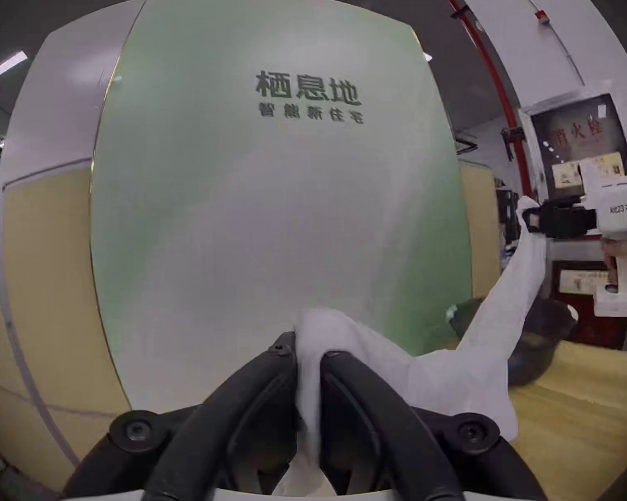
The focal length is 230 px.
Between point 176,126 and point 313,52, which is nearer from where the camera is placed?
point 176,126

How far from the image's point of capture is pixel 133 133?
0.38 metres

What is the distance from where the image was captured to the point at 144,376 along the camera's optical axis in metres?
0.40

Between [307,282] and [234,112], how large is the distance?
1.427ft

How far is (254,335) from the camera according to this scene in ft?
1.61

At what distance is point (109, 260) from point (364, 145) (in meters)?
0.69

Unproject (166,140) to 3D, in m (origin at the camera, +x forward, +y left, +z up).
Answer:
(0.410, 0.324, 0.239)

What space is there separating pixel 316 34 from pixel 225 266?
0.75 m

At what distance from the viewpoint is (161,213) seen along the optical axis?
0.42 meters

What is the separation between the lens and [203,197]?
447 mm

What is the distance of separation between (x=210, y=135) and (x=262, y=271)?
1.072 feet

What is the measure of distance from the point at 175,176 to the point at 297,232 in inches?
11.71

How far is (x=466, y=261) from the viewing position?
740 millimetres

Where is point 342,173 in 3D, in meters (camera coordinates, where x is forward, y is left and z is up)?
(0.561, -0.074, 0.192)

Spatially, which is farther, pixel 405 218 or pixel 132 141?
pixel 405 218

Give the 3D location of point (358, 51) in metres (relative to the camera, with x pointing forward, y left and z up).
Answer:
(0.582, -0.157, 0.657)

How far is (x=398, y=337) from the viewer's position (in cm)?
63.4

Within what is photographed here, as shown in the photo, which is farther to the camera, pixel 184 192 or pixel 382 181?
pixel 382 181

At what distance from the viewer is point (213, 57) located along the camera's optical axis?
1.417 ft

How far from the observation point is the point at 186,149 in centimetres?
42.8

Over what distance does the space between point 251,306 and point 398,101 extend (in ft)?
2.46
